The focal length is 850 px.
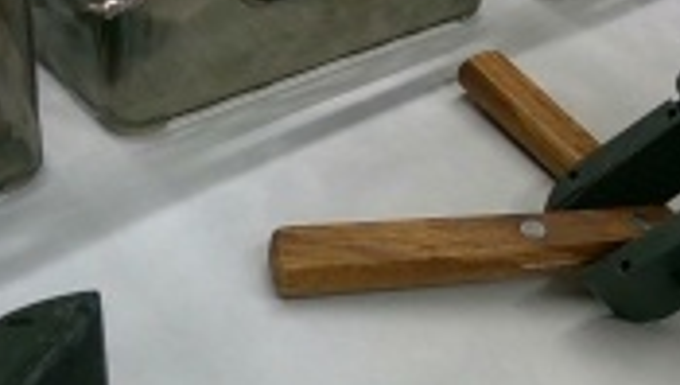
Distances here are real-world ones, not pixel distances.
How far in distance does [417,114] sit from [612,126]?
65mm

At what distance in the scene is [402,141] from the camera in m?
0.25

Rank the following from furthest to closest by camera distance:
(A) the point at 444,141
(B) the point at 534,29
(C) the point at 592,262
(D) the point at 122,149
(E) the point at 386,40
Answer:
1. (B) the point at 534,29
2. (E) the point at 386,40
3. (A) the point at 444,141
4. (D) the point at 122,149
5. (C) the point at 592,262

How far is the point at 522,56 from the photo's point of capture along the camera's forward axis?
29.6cm

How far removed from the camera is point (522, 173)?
24.5 centimetres

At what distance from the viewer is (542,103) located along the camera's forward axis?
0.809ft

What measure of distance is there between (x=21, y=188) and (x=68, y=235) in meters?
0.02

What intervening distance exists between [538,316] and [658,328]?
3.2 cm

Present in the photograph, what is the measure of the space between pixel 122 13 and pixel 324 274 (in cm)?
7.8

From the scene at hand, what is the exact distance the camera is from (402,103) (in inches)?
10.30

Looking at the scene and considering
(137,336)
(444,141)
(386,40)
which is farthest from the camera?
(386,40)

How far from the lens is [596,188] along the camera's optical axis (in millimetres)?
211

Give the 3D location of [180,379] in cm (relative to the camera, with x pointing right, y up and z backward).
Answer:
(-3.3, -3.8, -17.1)

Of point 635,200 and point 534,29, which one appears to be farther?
point 534,29

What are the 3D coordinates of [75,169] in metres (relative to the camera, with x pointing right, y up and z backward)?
(-0.066, 0.006, -0.214)

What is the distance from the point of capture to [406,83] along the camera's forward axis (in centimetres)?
27.0

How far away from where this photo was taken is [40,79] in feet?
0.78

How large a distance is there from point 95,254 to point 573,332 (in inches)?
4.49

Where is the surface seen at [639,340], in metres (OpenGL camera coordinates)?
(0.073, -0.036, -0.202)

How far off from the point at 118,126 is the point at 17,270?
55 millimetres

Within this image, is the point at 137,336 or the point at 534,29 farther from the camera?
the point at 534,29

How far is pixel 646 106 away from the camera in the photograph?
0.933ft
